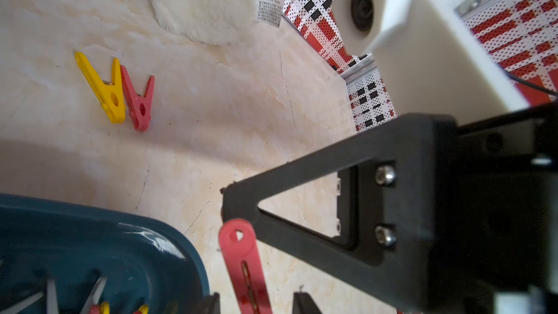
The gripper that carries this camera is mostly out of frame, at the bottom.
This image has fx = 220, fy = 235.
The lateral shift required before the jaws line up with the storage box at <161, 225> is 0.056m left.
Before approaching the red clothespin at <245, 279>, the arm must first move 0.004m left and 0.024m up.
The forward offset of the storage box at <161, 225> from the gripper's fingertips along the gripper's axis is 0.041m.
